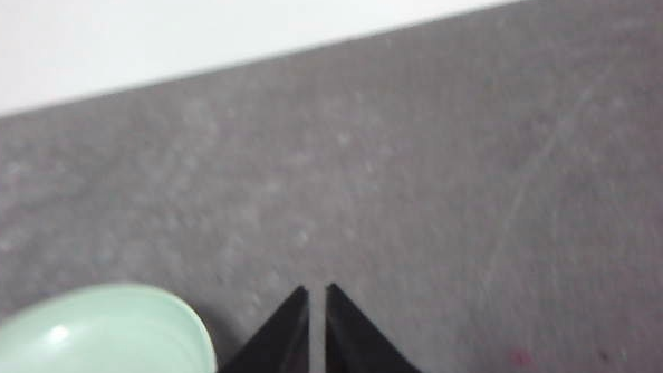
Input: Find: distance between gripper tips and the green plate seen at (78, 366).
Output: About 0.256 metres
